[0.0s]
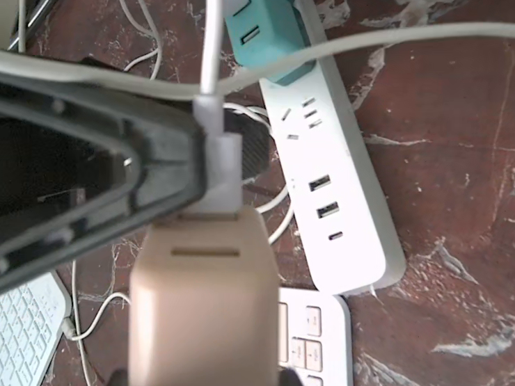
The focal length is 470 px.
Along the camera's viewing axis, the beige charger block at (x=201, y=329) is 3.1 inches out.
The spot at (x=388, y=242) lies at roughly 9.6 inches from the camera.
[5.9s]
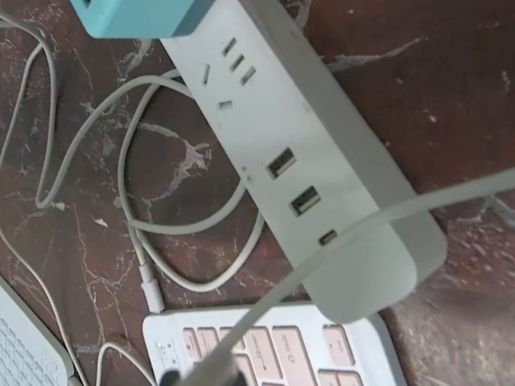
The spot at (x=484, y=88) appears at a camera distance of 5.6 inches.
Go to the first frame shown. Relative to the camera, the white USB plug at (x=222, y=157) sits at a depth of 4.0 inches.
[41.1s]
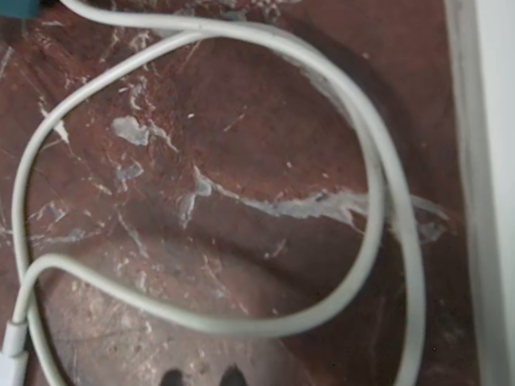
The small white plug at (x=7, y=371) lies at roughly 5.5 inches from the camera.
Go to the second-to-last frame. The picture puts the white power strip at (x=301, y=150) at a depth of 6.1 inches.
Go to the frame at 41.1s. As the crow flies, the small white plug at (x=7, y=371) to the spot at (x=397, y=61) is 5.4 inches.
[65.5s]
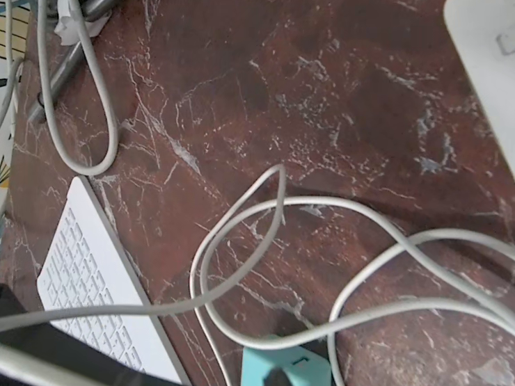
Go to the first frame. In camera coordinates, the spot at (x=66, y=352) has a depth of 16.5 inches.
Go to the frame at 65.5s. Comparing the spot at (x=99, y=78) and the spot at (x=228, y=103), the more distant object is the spot at (x=99, y=78).
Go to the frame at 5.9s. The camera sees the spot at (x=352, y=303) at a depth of 6.3 inches.
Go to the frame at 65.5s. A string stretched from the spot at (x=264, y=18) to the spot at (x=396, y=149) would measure 3.9 inches.
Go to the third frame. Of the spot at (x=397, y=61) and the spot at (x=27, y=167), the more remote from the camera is the spot at (x=27, y=167).
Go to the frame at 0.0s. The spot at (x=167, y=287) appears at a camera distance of 3.1 inches.
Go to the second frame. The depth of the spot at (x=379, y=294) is 6.0 inches.
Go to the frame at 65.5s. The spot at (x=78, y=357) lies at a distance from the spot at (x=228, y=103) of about 6.8 inches.
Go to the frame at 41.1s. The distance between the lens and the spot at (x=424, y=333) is 4.7 inches.
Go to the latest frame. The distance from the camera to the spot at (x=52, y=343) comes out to 5.2 inches.
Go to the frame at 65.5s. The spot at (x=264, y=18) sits 9.9 inches from the camera.
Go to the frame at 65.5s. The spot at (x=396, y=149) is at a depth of 8.4 inches.
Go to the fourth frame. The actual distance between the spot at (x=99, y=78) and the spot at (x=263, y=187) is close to 6.3 inches.
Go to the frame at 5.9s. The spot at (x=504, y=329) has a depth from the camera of 6.3 inches.
